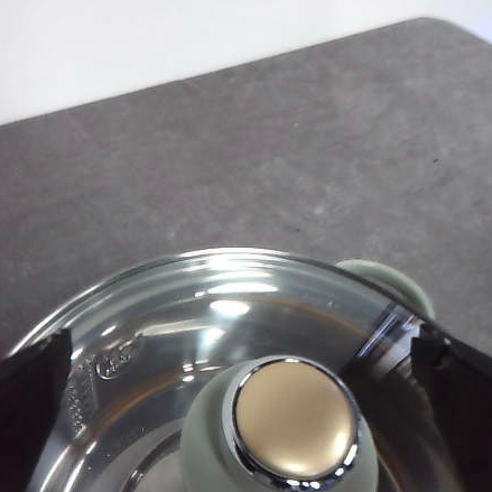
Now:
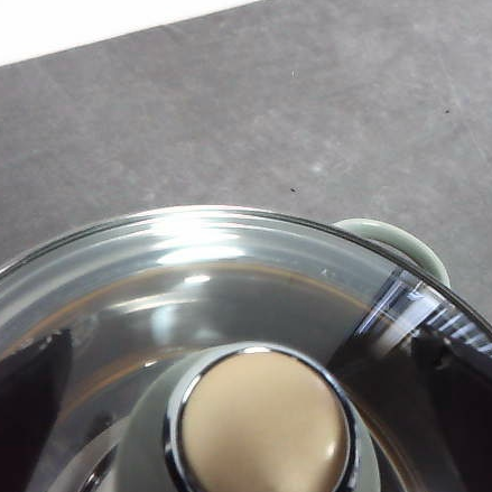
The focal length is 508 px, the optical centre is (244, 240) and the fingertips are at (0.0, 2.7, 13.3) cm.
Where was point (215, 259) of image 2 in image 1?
[242, 292]
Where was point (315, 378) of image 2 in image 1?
[330, 381]
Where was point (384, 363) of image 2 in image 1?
[382, 383]
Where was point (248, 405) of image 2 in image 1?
[282, 399]
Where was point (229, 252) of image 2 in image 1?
[252, 287]
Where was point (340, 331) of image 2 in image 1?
[343, 354]
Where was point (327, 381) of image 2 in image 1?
[339, 385]
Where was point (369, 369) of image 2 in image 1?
[368, 389]
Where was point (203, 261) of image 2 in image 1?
[232, 294]
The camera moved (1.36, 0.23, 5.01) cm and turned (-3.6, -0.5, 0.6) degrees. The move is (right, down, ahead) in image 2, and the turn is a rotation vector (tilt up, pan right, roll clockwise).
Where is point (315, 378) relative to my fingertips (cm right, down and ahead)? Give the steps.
Match in image 1: (330, 381)
Lens distortion: small
With the camera's turn undone = (330, 381) rotated by (3.6, 0.5, -0.6) degrees = (335, 346)
Shift in y = 346 − 378 = -32 px
Pixels from centre = 346 − 240 = 106 px
Depth = (focal length × move down − pixels from centre × move ahead) ÷ shift = (508 × 0.23 − 106 × 5.01) ÷ (-32) = (116.84 − 531.06) ÷ (-32) = -414.22 ÷ (-32) = 12.9 cm
Right of the camera = (x − centre x) × depth ÷ focal length = (315 − 244) × 12.9 ÷ 508 = 1.8 cm
Down from the camera = (y − centre y) × depth ÷ focal length = (378 − 240) × 12.9 ÷ 508 = 3.5 cm
From the fingertips = (right, down, depth) − fingertips = (1.8, 3.5, 12.9) − (0.0, 2.7, 13.3) = (1.8, 0.8, -0.4) cm
Is that point where the fingertips would close? yes
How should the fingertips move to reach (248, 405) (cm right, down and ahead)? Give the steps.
Match in image 1: (282, 399)
Lens distortion: small
With the camera's turn undone = (282, 399) rotated by (3.6, 0.5, -0.6) degrees = (287, 364)
Shift in y = 364 − 405 = -41 px
Pixels from centre = 364 − 240 = 124 px
Depth = (focal length × move down − pixels from centre × move ahead) ÷ shift = (508 × 0.23 − 124 × 5.01) ÷ (-41) = (116.84 − 621.24) ÷ (-41) = -504.4 ÷ (-41) = 12.3 cm
Right of the camera = (x − centre x) × depth ÷ focal length = (248 − 244) × 12.3 ÷ 508 = 0.1 cm
Down from the camera = (y − centre y) × depth ÷ focal length = (405 − 240) × 12.3 ÷ 508 = 4.0 cm
From the fingertips = (right, down, depth) − fingertips = (0.1, 4.0, 12.3) − (0.0, 2.7, 13.3) = (0.1, 1.3, -1.0) cm
Is that point where the fingertips would close? yes
